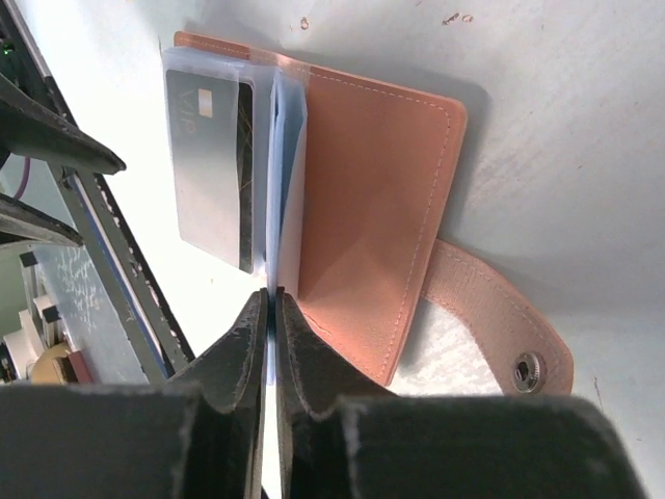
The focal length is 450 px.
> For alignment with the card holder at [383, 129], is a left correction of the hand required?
nope
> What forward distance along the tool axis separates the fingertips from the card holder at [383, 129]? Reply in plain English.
The remaining forward travel before the fingers are even with the card holder at [383, 129] is 0.035 m.
